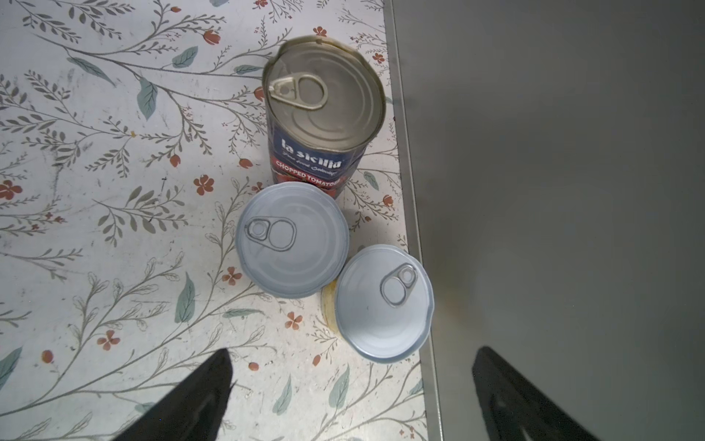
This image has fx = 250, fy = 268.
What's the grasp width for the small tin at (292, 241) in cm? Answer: about 7.4 cm
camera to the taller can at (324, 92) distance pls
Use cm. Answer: about 14.7 cm
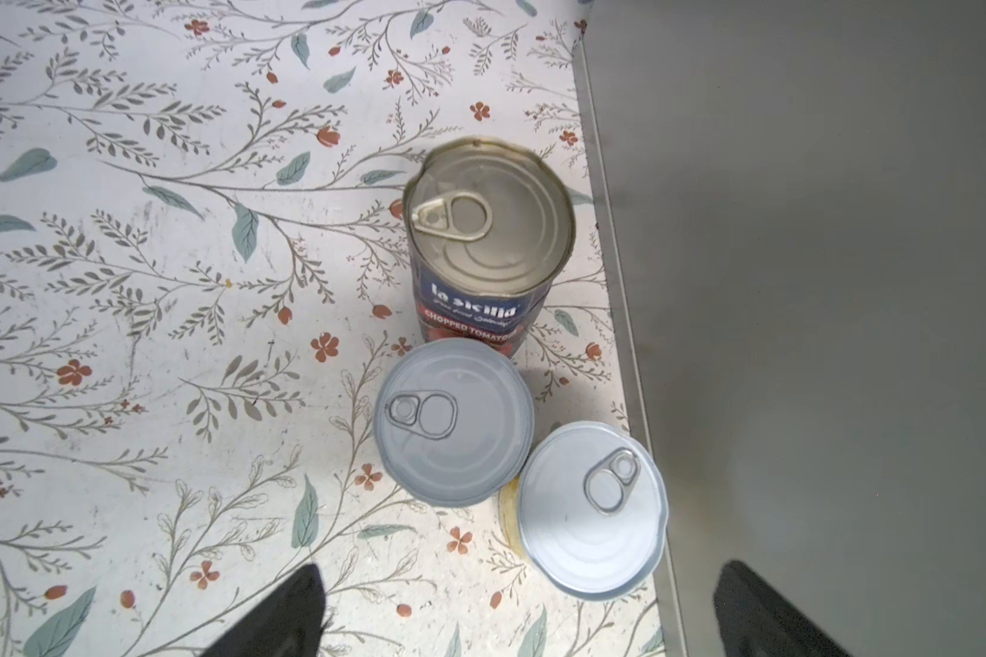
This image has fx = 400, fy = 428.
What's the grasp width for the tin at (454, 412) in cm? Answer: about 7.5 cm
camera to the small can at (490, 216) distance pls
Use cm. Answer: about 17.1 cm
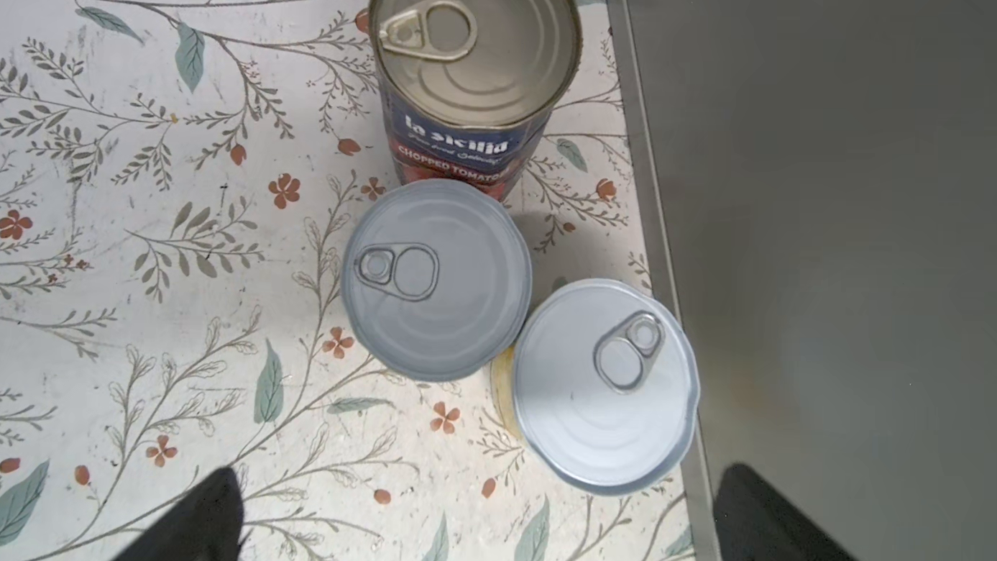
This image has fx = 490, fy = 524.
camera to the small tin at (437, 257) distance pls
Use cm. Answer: about 19.3 cm
